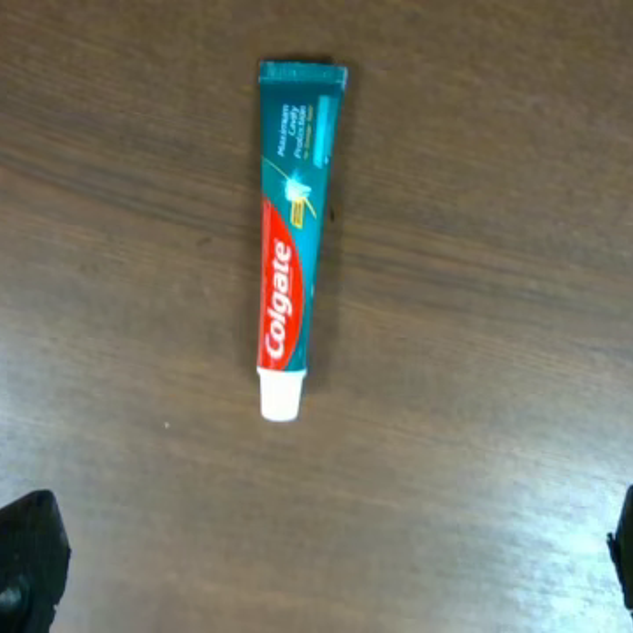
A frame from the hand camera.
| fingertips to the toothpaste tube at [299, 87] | 17.8 cm |
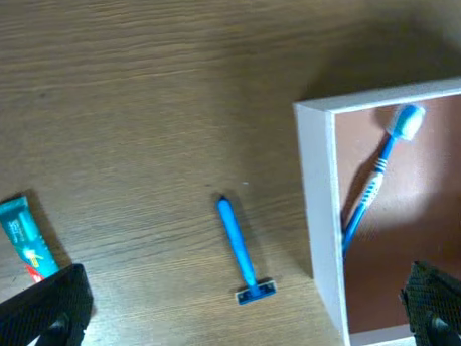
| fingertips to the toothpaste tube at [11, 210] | 28.5 cm |
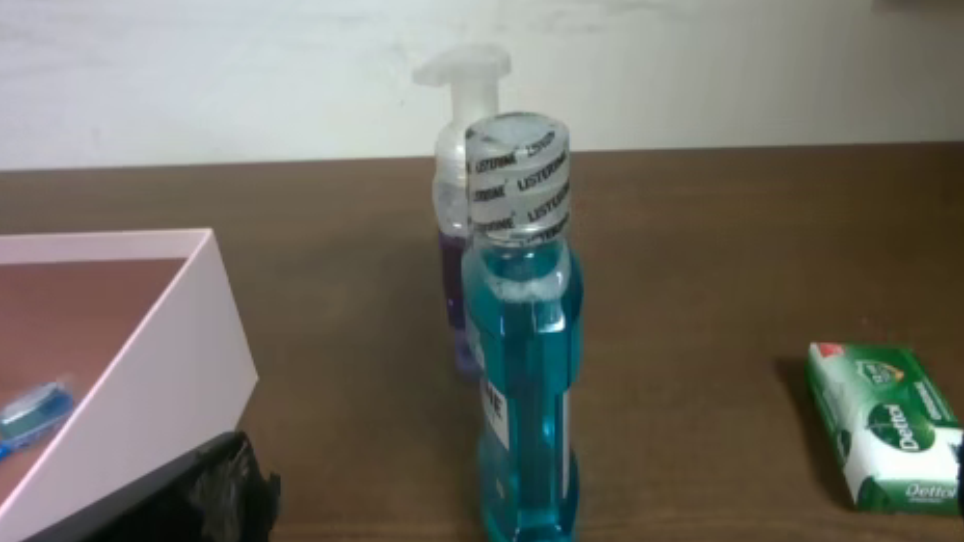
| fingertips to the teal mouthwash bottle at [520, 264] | 11.3 cm |
